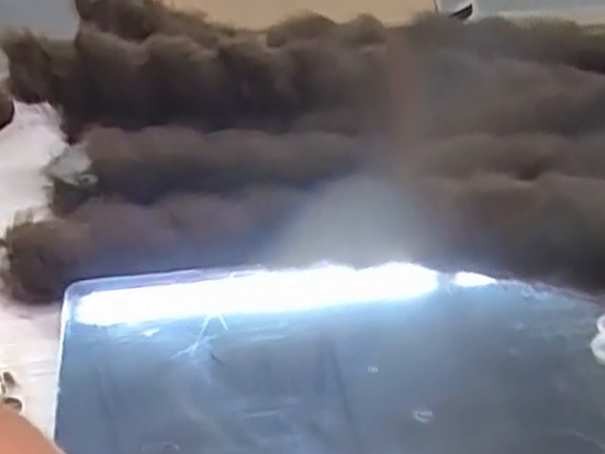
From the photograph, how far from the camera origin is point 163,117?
515mm

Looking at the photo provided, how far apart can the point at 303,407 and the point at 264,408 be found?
19mm

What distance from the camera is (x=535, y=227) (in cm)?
49.6

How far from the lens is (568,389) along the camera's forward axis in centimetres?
40.4

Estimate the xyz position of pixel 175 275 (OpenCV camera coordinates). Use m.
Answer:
(-0.072, 0.028, 0.475)

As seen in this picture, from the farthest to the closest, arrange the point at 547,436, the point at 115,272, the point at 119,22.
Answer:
the point at 119,22
the point at 115,272
the point at 547,436

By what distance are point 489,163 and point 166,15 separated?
34.3 cm

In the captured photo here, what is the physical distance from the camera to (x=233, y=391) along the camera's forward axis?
40.6 centimetres

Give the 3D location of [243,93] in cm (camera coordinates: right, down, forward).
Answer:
(-3.6, -8.1, 51.7)

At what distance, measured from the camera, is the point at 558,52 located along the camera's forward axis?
1.823ft

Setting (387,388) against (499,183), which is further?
(499,183)

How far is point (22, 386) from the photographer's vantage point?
0.439 meters

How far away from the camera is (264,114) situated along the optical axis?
0.532 metres

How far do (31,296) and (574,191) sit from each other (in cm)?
32.4

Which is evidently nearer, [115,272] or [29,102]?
[115,272]

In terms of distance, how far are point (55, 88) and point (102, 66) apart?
0.034 meters

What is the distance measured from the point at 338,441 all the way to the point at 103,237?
0.184m

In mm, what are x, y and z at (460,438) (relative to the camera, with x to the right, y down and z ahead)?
(74, 99, 381)

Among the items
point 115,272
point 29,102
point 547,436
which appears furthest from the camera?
point 29,102

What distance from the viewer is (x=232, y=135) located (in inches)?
20.46

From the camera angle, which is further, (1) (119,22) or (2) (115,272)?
(1) (119,22)

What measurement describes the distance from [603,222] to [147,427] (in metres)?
0.287

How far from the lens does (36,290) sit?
1.591 feet
